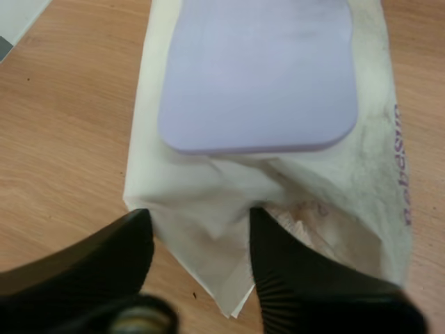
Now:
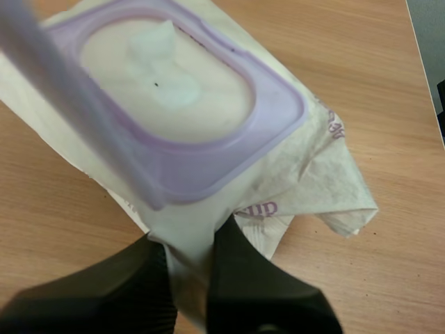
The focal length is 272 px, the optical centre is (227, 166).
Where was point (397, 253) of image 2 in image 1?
out of view
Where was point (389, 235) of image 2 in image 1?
out of view
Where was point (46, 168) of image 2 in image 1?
hidden
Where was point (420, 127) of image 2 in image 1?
out of view
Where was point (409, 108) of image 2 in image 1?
out of view
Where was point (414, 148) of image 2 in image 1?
out of view
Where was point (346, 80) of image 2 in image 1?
out of view
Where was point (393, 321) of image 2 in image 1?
out of view
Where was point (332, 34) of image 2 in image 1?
out of view
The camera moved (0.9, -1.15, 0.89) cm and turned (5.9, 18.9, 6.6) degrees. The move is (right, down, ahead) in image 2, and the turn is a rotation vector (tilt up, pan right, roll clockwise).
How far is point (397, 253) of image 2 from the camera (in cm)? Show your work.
Same point in image 1: out of view, so can't triangulate
Estimated depth: about 17.5 cm
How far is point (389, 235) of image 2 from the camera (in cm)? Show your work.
Same point in image 1: out of view, so can't triangulate
Estimated depth: about 18.0 cm
